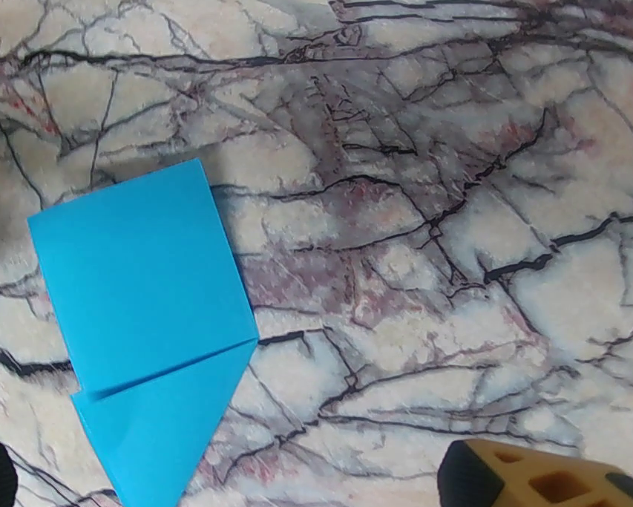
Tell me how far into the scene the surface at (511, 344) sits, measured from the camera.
219 millimeters
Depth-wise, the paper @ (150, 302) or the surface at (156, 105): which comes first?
the paper @ (150, 302)
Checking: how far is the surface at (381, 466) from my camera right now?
224 millimeters
